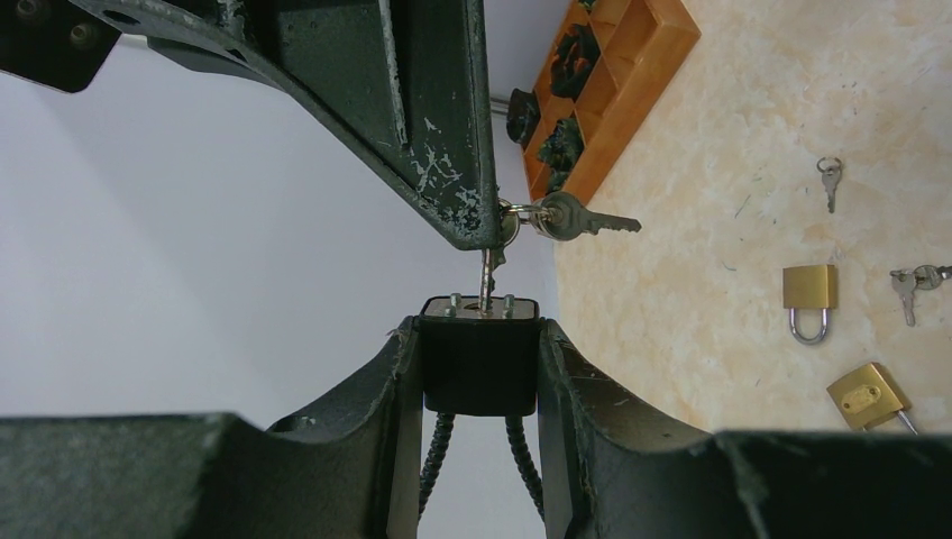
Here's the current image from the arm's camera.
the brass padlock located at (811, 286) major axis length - 0.06 m
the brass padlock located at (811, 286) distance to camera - 0.35 m
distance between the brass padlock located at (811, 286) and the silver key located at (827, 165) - 0.09 m
